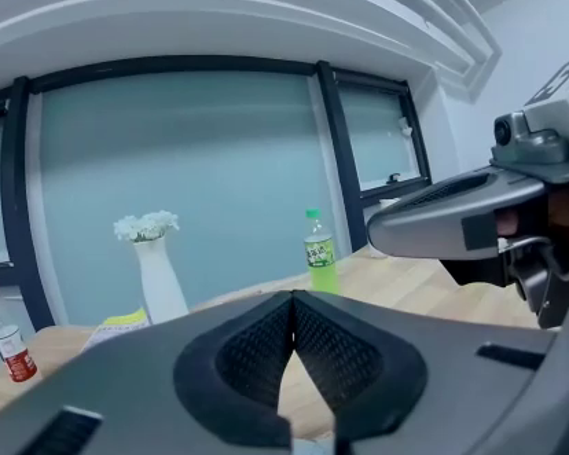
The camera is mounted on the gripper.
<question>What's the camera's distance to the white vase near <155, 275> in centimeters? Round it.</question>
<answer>The white vase near <155, 275> sits about 44cm away.</answer>
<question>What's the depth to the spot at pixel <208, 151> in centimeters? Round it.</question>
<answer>About 89cm from the camera.</answer>
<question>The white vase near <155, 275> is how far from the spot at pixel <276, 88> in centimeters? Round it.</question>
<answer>About 109cm, straight-line.</answer>
